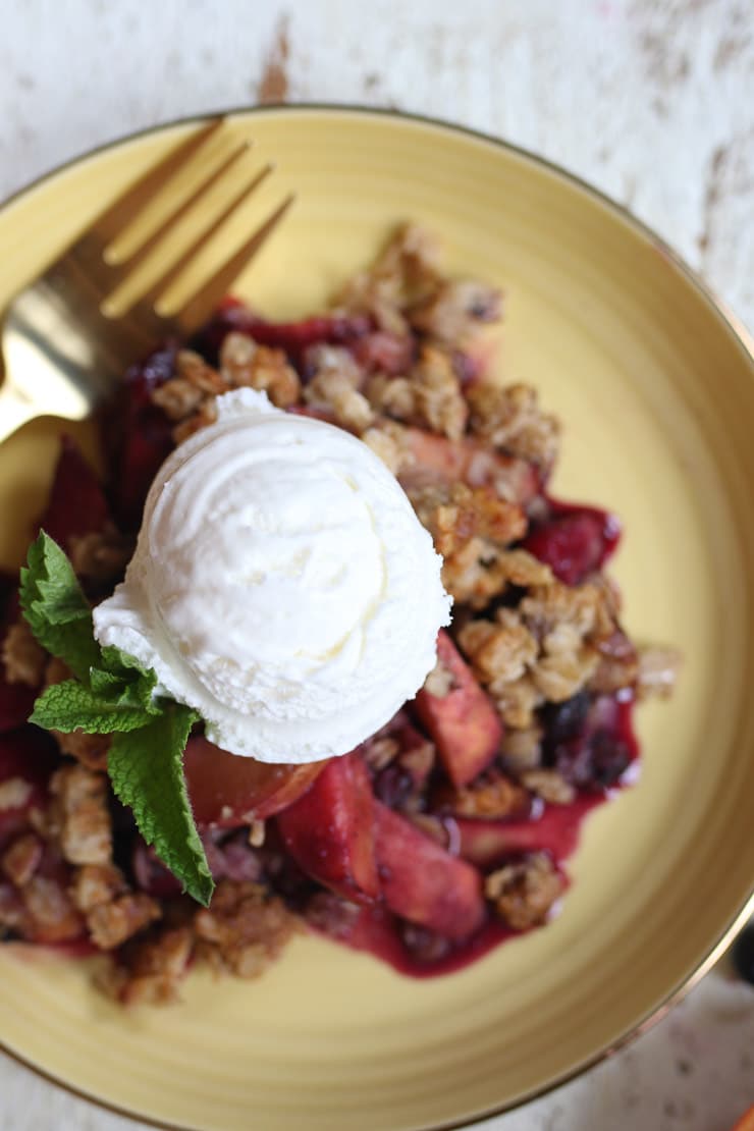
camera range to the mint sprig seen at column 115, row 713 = 27.5 cm
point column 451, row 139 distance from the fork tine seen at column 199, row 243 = 5.7 cm
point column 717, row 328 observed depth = 33.1 cm
